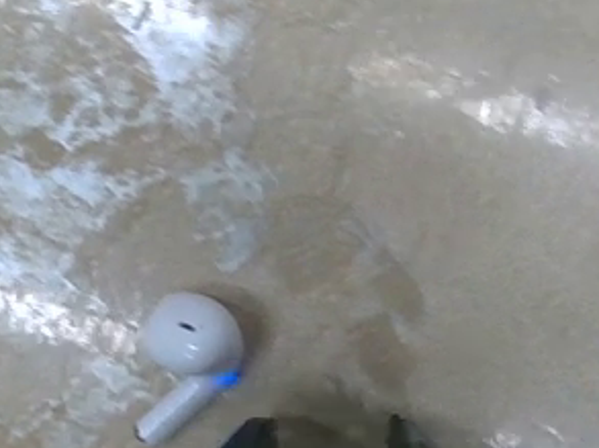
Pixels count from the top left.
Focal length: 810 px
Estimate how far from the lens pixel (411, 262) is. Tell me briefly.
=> From the lens, pixel (411, 262) is about 14.8cm away.
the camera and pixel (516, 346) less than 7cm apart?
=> No
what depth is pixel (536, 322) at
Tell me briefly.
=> Pixel (536, 322) lies at roughly 14.6cm from the camera.
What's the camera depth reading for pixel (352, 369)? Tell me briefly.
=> Along the camera's viewing axis, pixel (352, 369) is 15.0cm out.
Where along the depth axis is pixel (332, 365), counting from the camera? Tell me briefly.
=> The distance between the lens and pixel (332, 365) is 15.0cm.
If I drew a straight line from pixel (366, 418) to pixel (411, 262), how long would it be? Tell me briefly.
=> As the crow flies, pixel (366, 418) to pixel (411, 262) is 3.1cm.
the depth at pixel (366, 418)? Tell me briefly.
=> Pixel (366, 418) has a depth from the camera of 15.0cm.
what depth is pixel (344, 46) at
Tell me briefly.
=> In this image, the depth of pixel (344, 46) is roughly 14.7cm.
